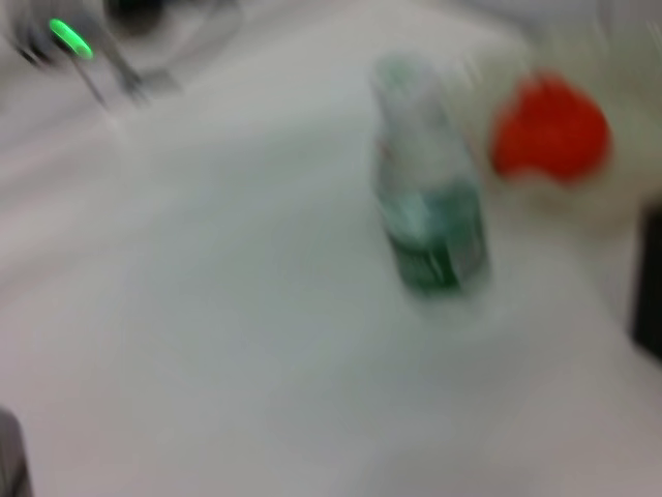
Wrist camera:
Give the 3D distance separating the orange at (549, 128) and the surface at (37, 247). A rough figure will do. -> 484 millimeters
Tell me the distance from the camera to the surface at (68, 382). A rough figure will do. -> 469 millimeters
